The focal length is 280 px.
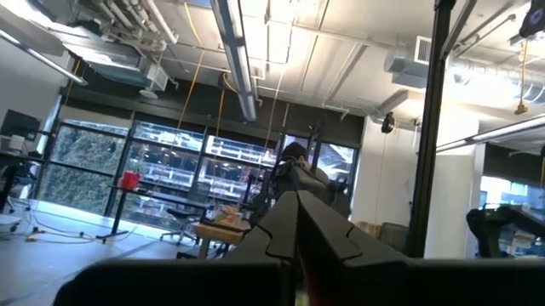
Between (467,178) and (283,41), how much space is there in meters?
3.317

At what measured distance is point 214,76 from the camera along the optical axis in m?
4.576

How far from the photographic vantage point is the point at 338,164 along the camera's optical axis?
4.709 m

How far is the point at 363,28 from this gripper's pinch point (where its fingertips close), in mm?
3230

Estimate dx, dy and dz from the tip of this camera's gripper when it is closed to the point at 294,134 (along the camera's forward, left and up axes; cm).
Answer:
(465.9, -33.2, 38.1)

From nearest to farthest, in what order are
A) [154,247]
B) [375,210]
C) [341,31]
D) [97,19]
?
[341,31], [97,19], [154,247], [375,210]

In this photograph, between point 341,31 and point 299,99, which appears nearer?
point 341,31

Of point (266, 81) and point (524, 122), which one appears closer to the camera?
point (524, 122)

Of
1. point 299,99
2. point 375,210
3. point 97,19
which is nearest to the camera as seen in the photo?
point 97,19

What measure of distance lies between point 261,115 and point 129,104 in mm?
2342

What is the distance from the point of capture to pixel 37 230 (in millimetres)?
3572

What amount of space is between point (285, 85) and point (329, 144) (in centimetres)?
125.6

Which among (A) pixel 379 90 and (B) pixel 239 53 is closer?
(B) pixel 239 53

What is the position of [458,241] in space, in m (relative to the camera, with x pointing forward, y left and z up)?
(3.855, -2.600, -1.218)

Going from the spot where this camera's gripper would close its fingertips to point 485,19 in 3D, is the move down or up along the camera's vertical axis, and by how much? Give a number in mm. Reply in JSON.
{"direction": "up", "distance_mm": 1258}

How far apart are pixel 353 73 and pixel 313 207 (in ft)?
12.965

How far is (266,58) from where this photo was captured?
3.736m

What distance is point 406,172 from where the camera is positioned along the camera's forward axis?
446.5 centimetres

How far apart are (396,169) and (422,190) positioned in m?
4.060

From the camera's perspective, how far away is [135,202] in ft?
14.965

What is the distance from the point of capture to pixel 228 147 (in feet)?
15.531

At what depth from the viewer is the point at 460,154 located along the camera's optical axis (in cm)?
414.7

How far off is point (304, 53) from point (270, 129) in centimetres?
159.3

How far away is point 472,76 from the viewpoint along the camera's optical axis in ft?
9.529

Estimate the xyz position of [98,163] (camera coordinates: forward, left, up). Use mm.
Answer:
(4664, 2998, -135)

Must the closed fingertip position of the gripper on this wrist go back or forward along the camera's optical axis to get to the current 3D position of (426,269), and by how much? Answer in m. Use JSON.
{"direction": "back", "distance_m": 0.074}

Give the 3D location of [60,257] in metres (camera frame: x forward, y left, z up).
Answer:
(2.932, 2.303, -1.101)
